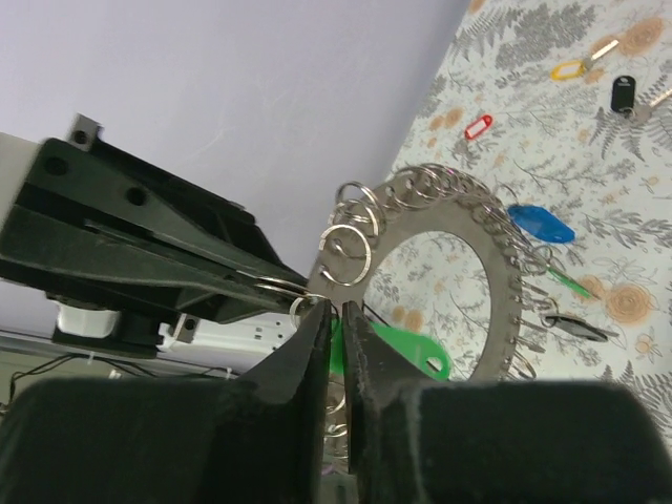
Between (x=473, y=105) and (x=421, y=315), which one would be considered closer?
(x=421, y=315)

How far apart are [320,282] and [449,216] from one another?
0.218 ft

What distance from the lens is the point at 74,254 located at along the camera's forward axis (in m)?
0.16

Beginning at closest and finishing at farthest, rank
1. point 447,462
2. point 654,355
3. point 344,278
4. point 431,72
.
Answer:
point 447,462
point 344,278
point 654,355
point 431,72

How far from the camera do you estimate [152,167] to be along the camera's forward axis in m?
0.20

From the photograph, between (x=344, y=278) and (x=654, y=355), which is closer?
(x=344, y=278)

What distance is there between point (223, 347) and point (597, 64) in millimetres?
590

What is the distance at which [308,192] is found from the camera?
83.4 centimetres

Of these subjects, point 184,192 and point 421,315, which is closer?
point 184,192

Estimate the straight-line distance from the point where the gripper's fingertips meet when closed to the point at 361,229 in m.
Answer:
0.03

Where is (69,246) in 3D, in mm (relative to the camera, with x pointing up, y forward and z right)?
(4, 162, -108)

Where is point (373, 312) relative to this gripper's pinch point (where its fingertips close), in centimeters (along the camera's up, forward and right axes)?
(-7.7, 56.2, 5.9)

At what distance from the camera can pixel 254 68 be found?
71.7cm

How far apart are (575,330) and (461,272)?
0.589 ft

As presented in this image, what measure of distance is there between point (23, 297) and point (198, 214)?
0.68m

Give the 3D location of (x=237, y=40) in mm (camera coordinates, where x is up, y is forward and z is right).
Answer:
(367, 692, -173)

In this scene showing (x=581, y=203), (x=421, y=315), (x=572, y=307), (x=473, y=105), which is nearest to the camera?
(x=572, y=307)

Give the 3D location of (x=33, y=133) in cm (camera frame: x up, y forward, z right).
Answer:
(18.9, 62.3, -47.1)

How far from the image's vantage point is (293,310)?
0.503ft

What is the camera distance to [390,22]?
786 millimetres

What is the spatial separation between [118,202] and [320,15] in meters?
0.70

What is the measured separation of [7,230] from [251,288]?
0.10m

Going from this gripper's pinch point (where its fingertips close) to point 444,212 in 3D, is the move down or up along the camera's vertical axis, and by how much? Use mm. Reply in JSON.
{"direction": "up", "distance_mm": 38}

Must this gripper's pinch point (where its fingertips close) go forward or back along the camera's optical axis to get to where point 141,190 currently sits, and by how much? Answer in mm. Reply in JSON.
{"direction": "forward", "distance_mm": 21}

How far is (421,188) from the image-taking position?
169 mm

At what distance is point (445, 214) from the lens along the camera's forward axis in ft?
0.58

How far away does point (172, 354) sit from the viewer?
0.83 metres
